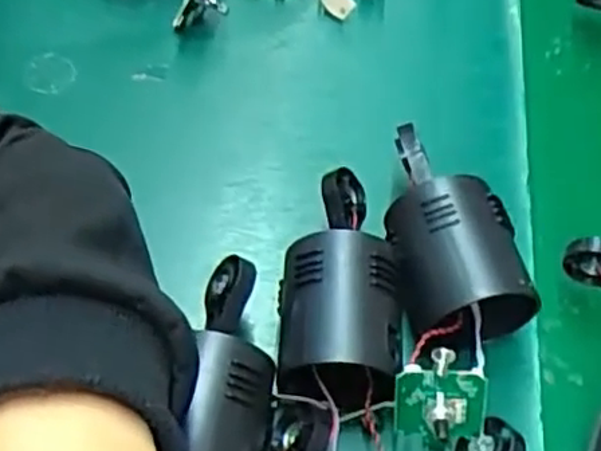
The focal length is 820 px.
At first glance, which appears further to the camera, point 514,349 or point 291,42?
point 291,42

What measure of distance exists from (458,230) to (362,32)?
0.190 m

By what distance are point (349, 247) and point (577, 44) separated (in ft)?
0.963

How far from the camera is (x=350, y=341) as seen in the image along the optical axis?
1.097 feet

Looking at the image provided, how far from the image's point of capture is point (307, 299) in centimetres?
35.6

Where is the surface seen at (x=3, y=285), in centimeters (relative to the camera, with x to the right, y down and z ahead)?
(-8.7, 1.7, 23.7)

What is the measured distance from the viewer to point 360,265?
0.357 m

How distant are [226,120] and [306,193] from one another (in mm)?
65

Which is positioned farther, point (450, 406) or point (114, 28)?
point (114, 28)

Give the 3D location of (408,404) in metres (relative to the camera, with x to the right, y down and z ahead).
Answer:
(0.044, 0.074, 0.341)

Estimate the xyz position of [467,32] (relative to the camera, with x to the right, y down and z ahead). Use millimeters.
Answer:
(105, -121, 523)

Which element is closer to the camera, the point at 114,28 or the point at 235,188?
the point at 235,188

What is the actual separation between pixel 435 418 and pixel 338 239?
8.5 cm

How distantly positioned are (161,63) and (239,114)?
0.059 meters

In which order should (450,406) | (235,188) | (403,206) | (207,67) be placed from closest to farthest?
(450,406) < (403,206) < (235,188) < (207,67)

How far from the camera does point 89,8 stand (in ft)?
1.631

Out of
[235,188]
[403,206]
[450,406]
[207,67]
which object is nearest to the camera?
[450,406]

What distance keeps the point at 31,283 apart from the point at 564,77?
1.456ft

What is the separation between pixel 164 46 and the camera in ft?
1.588

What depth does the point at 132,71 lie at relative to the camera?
1.546 ft

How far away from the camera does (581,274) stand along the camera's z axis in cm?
41.0

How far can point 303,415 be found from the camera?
1.117 feet

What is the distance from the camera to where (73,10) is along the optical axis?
0.493 m
